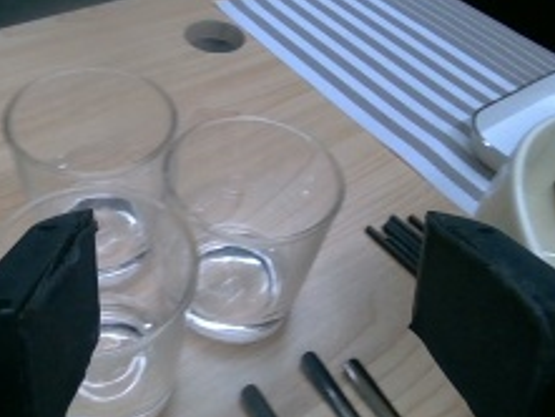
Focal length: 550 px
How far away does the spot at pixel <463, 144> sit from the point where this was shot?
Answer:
39.8 cm
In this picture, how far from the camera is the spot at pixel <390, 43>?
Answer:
47.7 cm
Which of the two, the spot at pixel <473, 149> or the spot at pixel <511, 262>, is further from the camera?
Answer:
The spot at pixel <473, 149>
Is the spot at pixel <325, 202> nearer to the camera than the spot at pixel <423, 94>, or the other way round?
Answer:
The spot at pixel <325, 202>
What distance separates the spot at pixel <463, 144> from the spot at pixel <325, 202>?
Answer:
20.2 cm
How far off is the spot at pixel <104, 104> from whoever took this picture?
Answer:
25.6 cm
